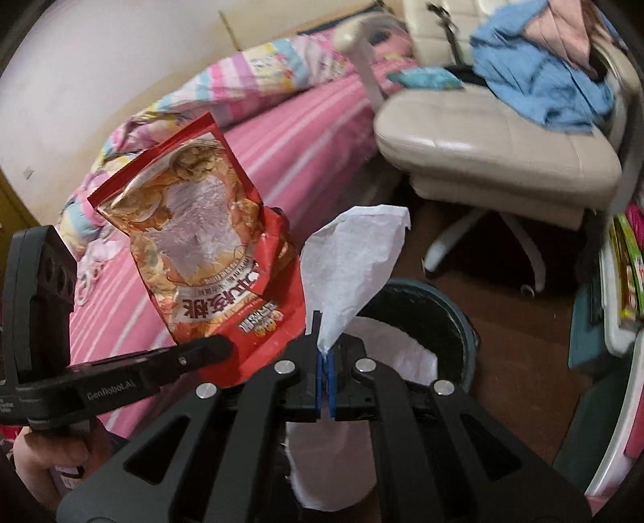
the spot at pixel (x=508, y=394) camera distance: 0.422 m.
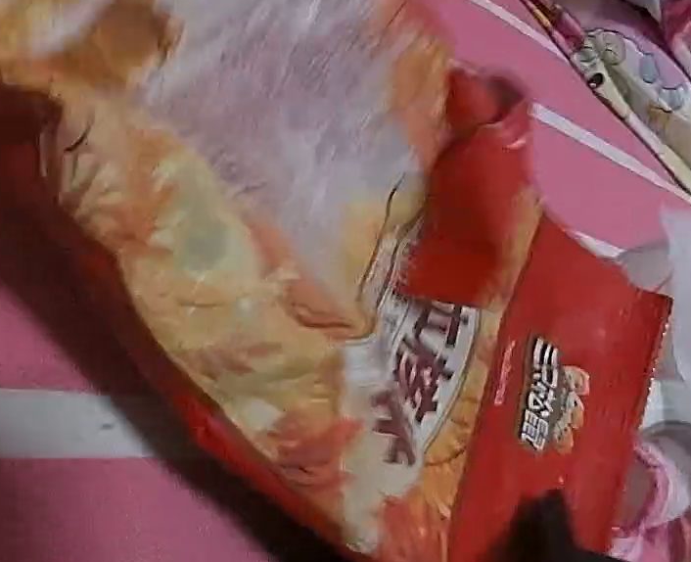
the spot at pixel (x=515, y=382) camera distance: 0.123 m.
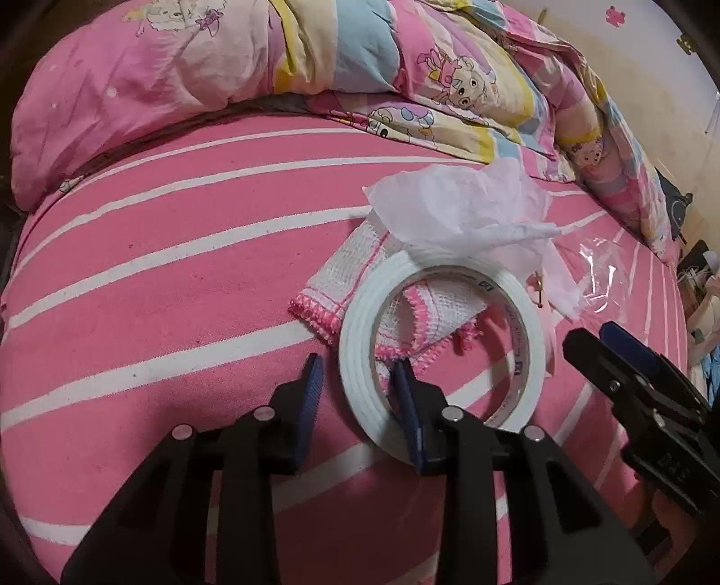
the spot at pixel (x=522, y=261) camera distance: 0.125 m.
